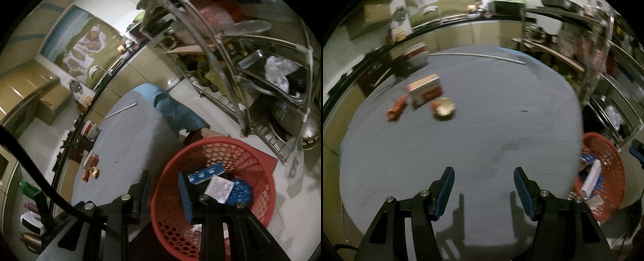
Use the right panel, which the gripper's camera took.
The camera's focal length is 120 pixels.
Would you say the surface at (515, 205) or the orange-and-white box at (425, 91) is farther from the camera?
The orange-and-white box at (425, 91) is farther.
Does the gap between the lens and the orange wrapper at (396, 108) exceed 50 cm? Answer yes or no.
No
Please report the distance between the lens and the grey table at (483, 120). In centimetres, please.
22.1 cm.
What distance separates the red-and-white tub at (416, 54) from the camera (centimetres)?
About 36.7 cm from the camera.
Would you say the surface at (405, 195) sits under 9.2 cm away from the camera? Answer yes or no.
No
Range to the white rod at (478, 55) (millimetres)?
It's roughly 423 mm from the lens.
